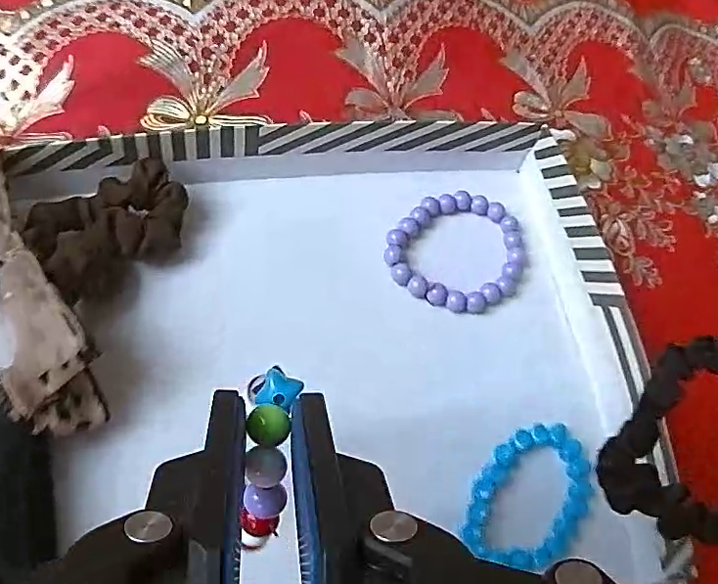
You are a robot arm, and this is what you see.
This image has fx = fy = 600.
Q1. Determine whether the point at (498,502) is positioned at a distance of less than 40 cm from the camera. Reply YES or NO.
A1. YES.

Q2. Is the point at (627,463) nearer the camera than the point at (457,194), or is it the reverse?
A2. point at (627,463)

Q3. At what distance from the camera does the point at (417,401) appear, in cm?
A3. 24.7

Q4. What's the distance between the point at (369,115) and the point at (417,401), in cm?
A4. 16.0

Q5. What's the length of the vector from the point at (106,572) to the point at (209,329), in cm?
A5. 18.1

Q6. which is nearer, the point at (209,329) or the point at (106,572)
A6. point at (106,572)

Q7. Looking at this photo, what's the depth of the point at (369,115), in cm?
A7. 32.1

